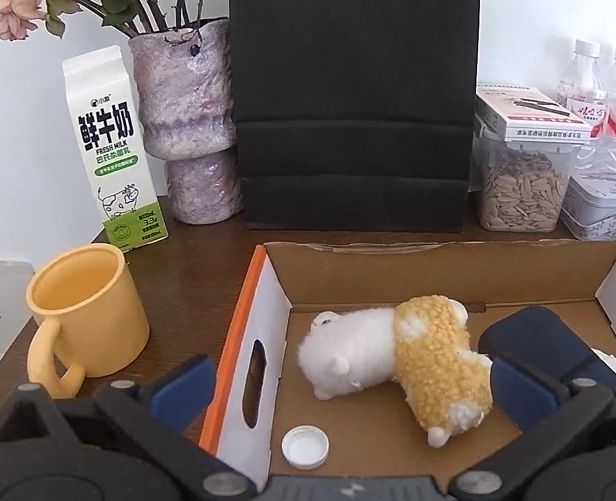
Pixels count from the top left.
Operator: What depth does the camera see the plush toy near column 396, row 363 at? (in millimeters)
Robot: 274 mm.
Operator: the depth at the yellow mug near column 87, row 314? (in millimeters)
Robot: 297 mm.
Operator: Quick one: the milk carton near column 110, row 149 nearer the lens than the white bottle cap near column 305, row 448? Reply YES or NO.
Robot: NO.
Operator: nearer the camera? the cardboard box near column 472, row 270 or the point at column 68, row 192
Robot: The cardboard box near column 472, row 270.
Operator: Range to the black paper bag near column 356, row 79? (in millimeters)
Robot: 412 mm.
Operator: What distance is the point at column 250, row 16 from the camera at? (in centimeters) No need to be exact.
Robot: 39 cm.
